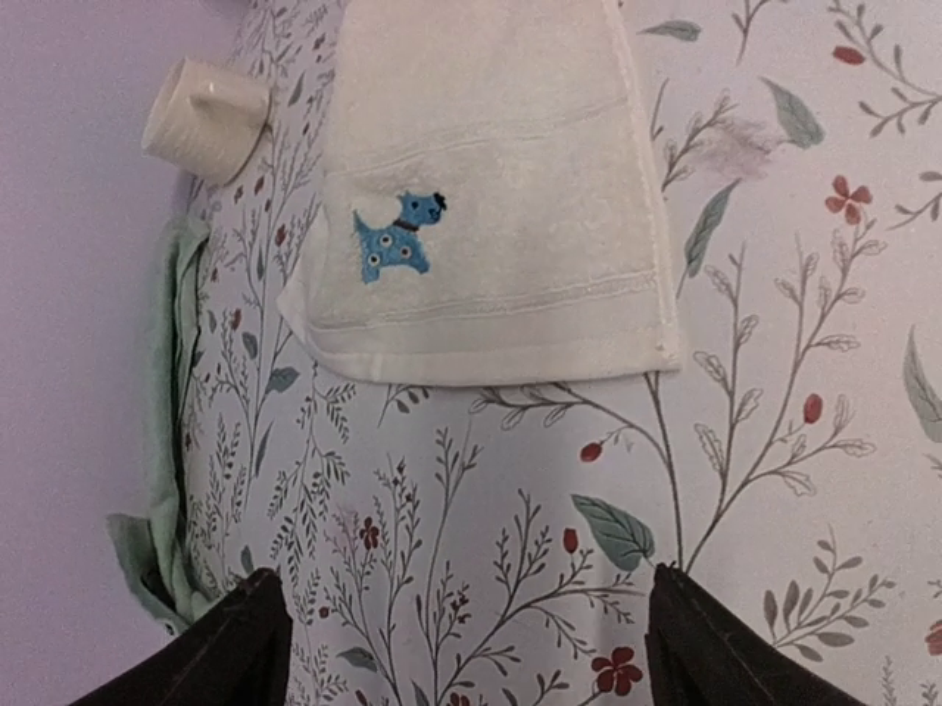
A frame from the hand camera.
Q1. If the robot's rightward approach in the camera view was meant to end in line with the mug, which error did it make, stopped short or overshot?
A1. overshot

Q2. For someone being photographed and looking back at this camera, is the mug on their right or left?
A2. right

Q3. If this photo were flipped vertically, which side would the green towel at (149, 543) be on, left or right?
A3. left

